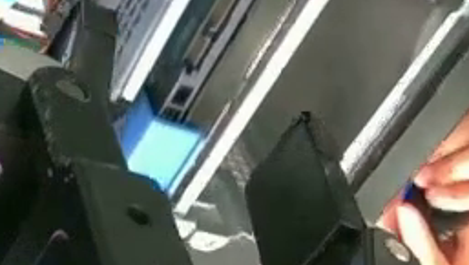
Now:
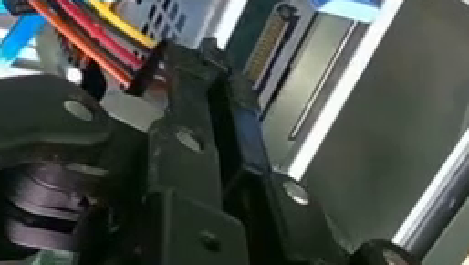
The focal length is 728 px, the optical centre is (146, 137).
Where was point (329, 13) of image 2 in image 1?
out of view
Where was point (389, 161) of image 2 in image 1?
[334, 119]
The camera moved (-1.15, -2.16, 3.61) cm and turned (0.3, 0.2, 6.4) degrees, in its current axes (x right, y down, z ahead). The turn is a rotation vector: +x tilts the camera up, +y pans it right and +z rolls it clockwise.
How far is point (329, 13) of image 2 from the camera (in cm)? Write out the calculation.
Same point in image 1: out of view, so can't triangulate
Estimated depth ≈ 17.6 cm
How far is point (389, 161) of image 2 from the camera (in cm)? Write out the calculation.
Same point in image 1: (334, 119)
Lens distortion: small
With the camera's turn undone = (334, 119) rotated by (-0.3, -0.2, -6.4) degrees = (328, 102)
Parallax in x = 328 − 389 = -61 px
Pixels from centre = 328 − 146 = 182 px
Depth = (focal length × move right − pixels from centre × move ahead) ÷ parallax = (728 × (-1.15) − 182 × 3.61) ÷ (-61) = (-837.2 − 657.02) ÷ (-61) = -1494.22 ÷ (-61) = 24.5 cm
